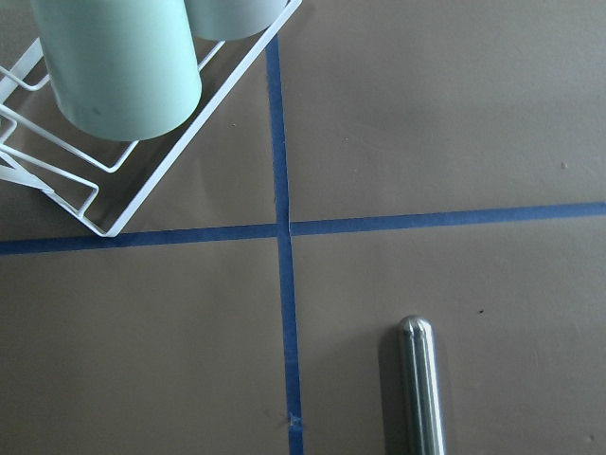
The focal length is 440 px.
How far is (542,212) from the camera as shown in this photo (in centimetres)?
31.7

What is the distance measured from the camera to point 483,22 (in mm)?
327

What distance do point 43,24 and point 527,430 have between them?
369 mm

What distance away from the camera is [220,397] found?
1.005ft

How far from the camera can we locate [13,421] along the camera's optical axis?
0.996ft

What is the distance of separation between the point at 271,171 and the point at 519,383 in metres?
0.230

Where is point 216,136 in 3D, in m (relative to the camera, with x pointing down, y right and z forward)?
(-0.068, -0.063, 0.320)

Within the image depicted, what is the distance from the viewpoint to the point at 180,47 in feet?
0.685

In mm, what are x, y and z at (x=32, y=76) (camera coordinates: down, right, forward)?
(-112, -197, 319)

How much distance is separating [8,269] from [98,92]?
185 millimetres

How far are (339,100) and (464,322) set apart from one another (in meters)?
0.183

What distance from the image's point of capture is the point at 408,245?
0.315 meters

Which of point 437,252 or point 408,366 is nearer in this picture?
point 408,366

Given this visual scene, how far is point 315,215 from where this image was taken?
1.038 ft

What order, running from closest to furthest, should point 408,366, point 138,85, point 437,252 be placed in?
1. point 138,85
2. point 408,366
3. point 437,252

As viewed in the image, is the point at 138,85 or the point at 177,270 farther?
the point at 177,270

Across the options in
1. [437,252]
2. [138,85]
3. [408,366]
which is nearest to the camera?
[138,85]

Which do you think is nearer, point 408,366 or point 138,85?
point 138,85

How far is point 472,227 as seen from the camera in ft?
1.037

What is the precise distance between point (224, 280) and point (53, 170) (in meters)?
0.146

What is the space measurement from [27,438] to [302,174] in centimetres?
26.5

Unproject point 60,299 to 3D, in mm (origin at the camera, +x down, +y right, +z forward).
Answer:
(49, -172, 311)

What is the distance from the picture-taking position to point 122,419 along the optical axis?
11.99 inches
